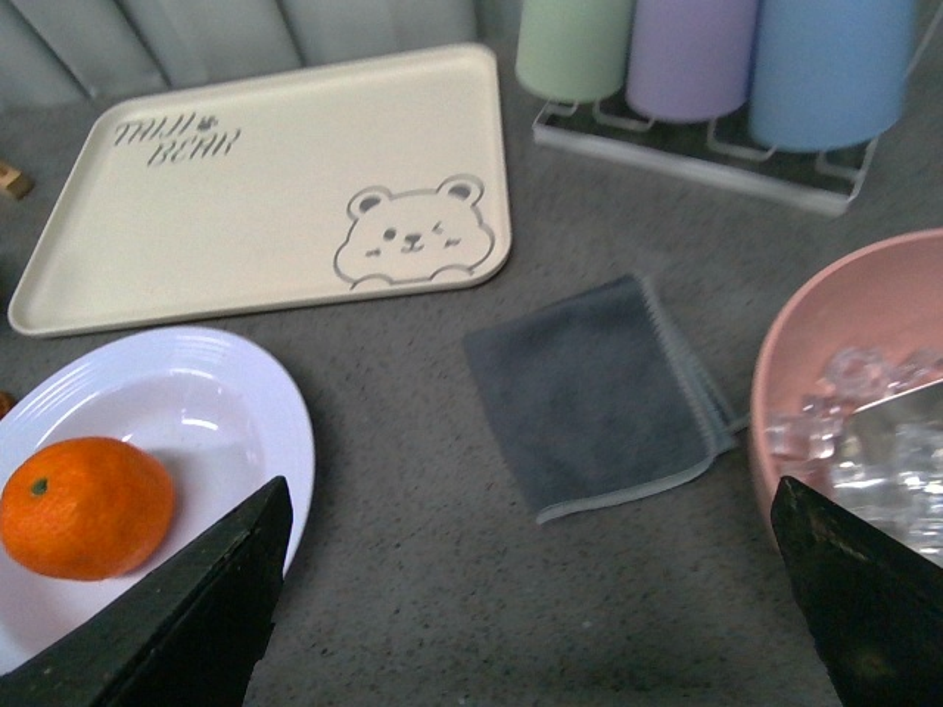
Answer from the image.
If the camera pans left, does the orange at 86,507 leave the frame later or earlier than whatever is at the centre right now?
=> later
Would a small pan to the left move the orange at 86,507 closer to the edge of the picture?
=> no
